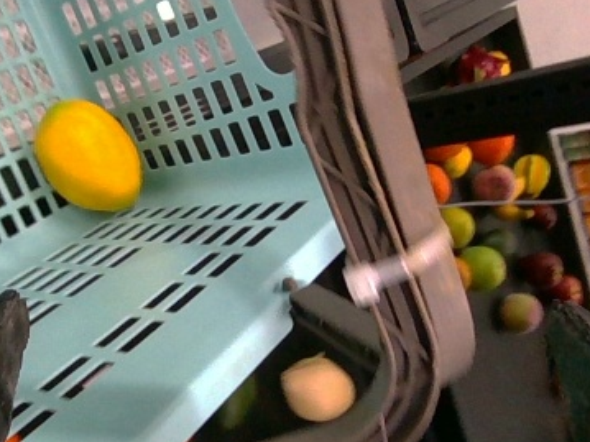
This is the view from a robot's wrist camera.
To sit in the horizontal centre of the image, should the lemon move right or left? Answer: right
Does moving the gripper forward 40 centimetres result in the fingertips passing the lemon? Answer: yes
